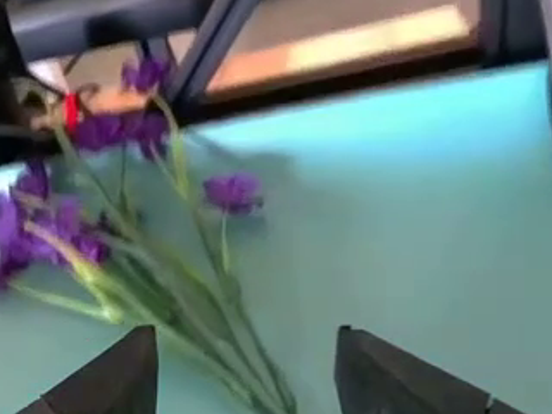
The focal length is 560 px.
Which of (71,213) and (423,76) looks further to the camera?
(423,76)

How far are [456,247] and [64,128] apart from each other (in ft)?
0.743

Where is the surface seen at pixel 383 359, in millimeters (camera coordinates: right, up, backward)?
(17, -24, -90)

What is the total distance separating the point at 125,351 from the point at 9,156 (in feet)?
1.076

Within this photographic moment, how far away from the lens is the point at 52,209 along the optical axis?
0.297 metres

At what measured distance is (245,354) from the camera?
22.8 cm

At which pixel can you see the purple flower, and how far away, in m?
[94,240], 0.276 m

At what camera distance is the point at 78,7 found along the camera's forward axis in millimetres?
550

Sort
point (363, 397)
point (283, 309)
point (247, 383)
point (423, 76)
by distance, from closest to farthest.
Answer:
1. point (363, 397)
2. point (247, 383)
3. point (283, 309)
4. point (423, 76)

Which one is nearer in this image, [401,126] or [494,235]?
[494,235]

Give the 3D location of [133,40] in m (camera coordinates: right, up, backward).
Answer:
(-0.148, 0.171, -0.575)

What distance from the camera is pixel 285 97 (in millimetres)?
385

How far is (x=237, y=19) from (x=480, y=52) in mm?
149

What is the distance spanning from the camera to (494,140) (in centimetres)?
31.7

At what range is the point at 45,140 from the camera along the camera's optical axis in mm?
363

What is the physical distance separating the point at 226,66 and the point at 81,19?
0.694 ft

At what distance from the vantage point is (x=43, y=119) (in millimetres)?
389

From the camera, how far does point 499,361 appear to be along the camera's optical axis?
0.700 ft
